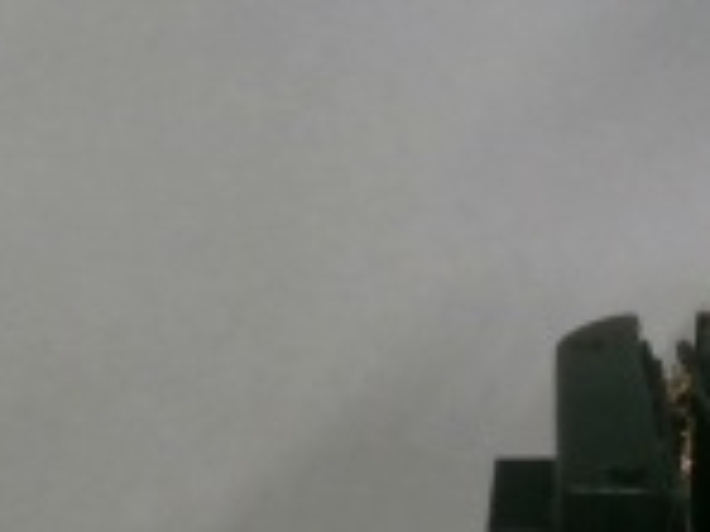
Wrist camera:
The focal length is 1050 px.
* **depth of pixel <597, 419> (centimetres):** 8.5
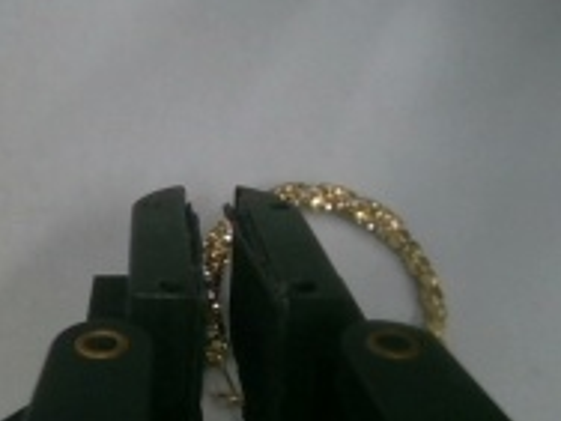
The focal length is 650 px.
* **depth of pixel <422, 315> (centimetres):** 12.1
